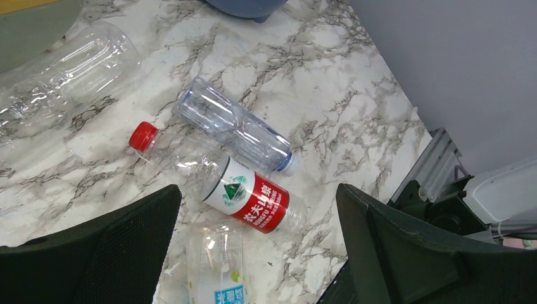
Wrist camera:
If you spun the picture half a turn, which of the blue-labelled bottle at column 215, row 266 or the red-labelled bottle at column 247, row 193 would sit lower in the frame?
the red-labelled bottle
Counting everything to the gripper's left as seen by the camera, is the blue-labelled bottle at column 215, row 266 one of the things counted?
yes
